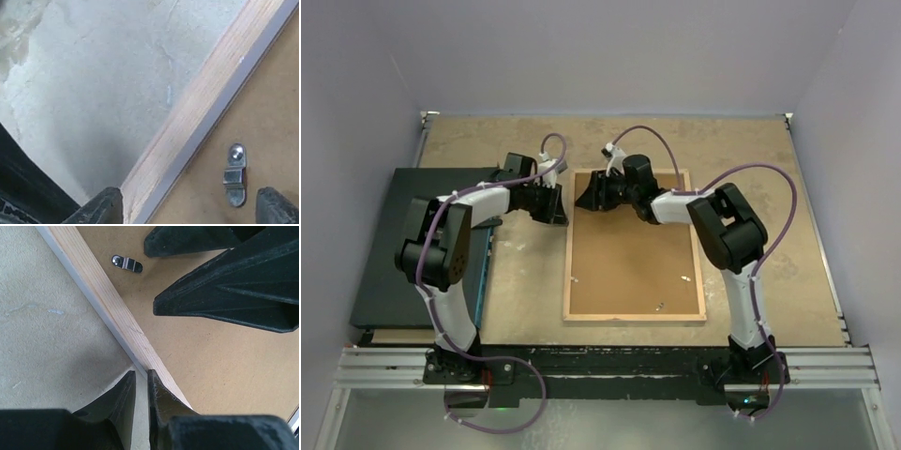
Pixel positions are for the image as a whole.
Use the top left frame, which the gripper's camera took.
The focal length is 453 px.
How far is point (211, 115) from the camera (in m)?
0.166
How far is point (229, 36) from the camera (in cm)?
16.0
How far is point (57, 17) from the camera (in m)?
0.258
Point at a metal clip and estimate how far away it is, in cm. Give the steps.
Location: (233, 176)
Edges: (234, 144), (234, 207)
Apparent size = 207 - 144 = 63 px
True size: about 2.3 cm
Distance = focal length * true size / apparent size = 453 * 2.3 / 63 = 16.5 cm
